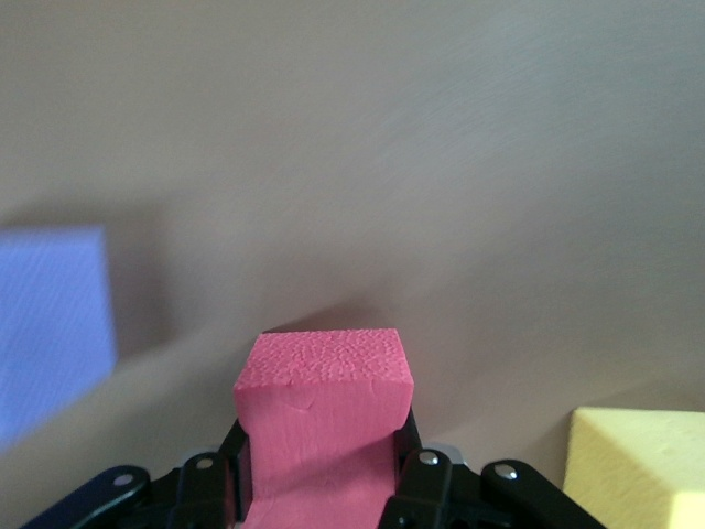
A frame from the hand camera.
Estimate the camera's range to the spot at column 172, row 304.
About 7.3 inches

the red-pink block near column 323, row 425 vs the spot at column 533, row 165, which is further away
The spot at column 533, row 165

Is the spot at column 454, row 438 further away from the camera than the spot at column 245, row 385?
Yep

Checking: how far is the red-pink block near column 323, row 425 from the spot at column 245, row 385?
About 1.0 inches

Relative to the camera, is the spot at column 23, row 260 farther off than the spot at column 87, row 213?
Nope

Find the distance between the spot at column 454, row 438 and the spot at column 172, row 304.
About 5.5 inches

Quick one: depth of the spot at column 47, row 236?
About 7.1 inches

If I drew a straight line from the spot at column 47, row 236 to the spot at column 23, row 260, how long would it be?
About 2.0 inches

